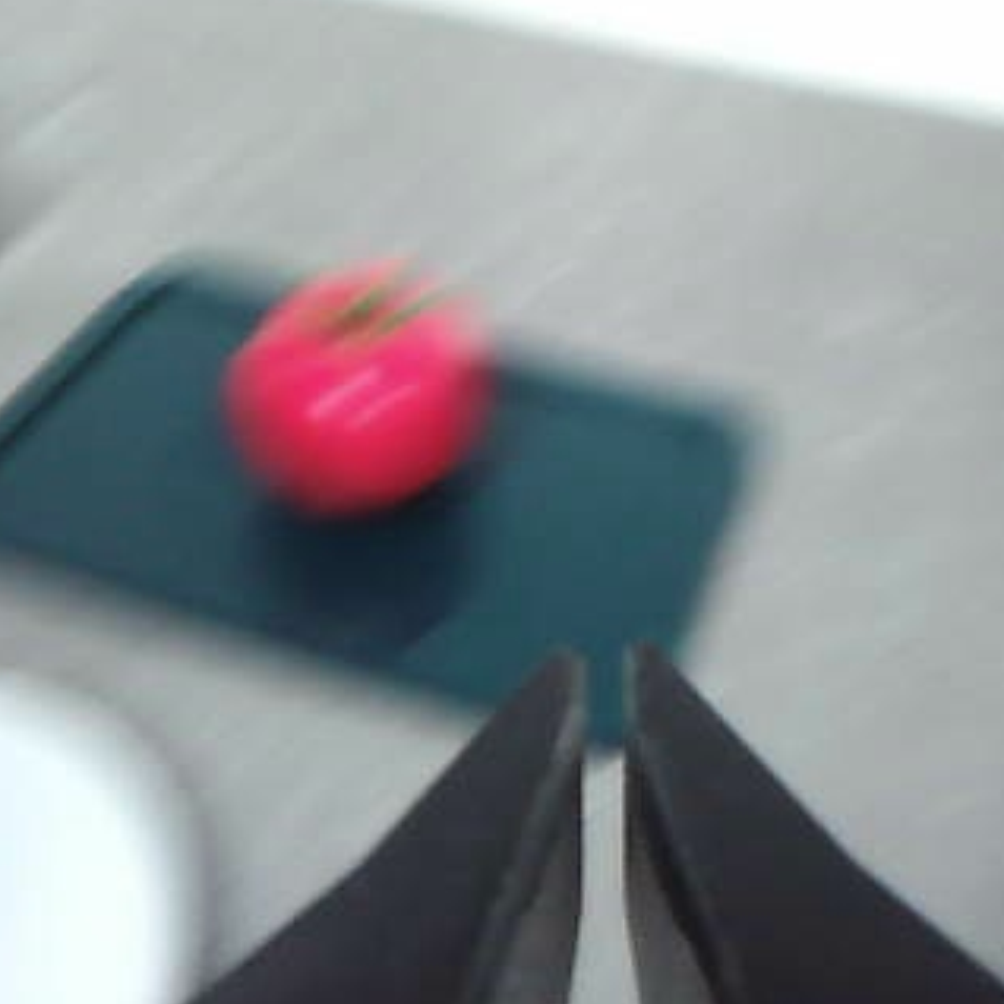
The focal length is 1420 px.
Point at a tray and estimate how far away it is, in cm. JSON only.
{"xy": [573, 519], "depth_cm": 49.7}
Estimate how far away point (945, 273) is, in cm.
62.3
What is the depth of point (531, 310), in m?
0.587
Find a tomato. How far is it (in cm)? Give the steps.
Location: (352, 393)
Opposite edges: (273, 307), (443, 476)
Apparent span = sqrt((443 - 273)^2 + (476 - 307)^2) = 240 px
Physical span ≈ 8.1 cm
Distance = focal length * physical span / apparent span = 1420 * 8.1 / 240 = 47.9 cm
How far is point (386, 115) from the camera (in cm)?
68.9
